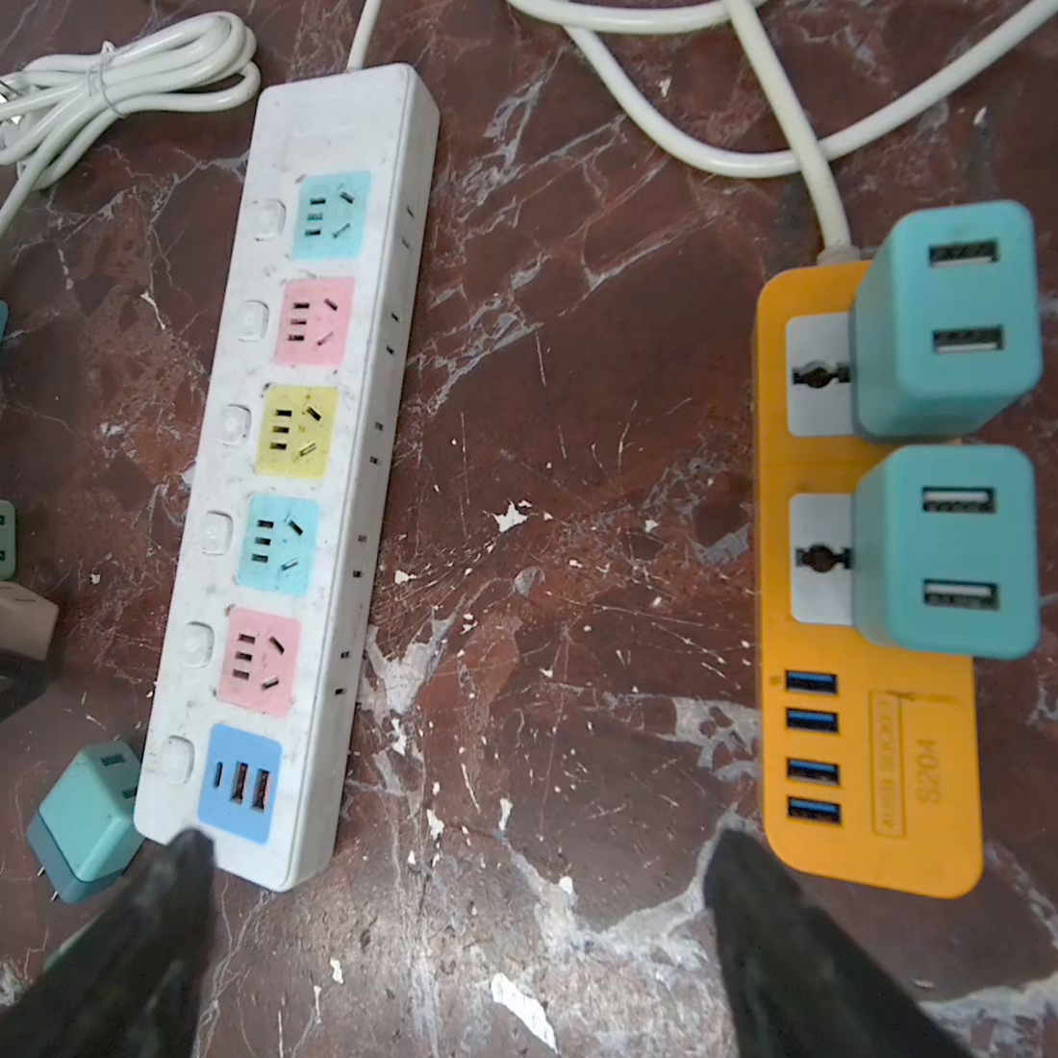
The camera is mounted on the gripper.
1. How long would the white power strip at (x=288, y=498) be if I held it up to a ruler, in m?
0.299
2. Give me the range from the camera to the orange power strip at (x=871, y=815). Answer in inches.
6.7
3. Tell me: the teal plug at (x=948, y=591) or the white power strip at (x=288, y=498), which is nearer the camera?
teal plug
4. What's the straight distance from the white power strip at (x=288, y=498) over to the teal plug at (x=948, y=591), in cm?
20.6
